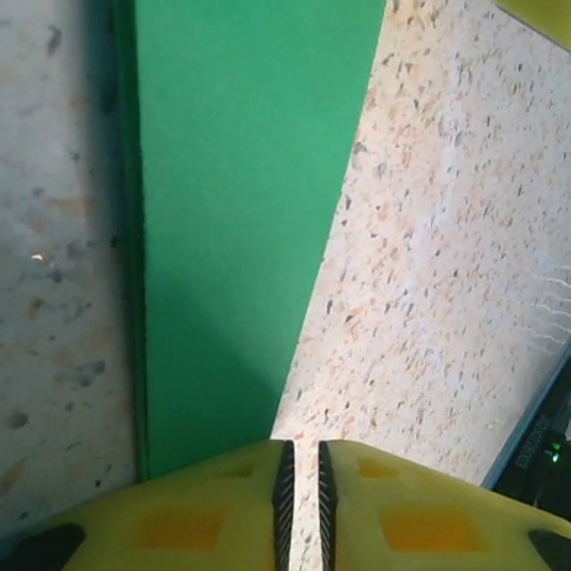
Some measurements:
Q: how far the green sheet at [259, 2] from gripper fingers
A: 0.070 meters in a straight line.
